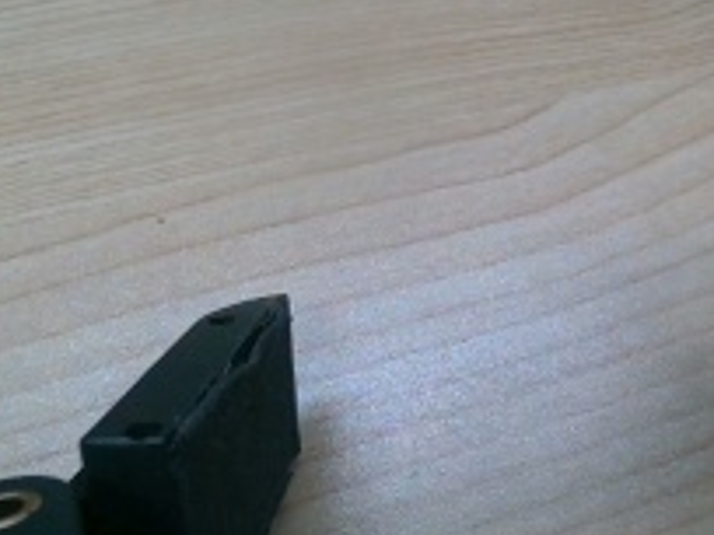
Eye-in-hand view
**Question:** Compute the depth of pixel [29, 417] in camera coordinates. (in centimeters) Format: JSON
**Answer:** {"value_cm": 11.5}

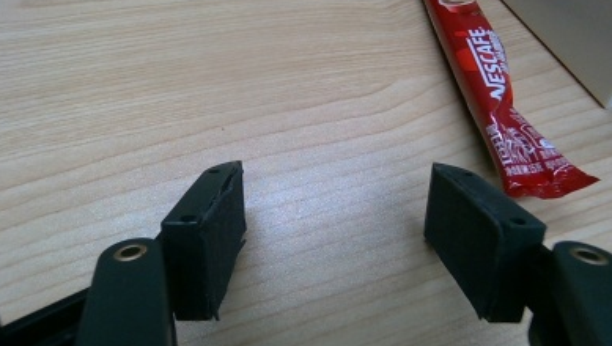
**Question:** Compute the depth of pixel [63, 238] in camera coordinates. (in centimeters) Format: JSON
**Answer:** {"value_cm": 10.5}

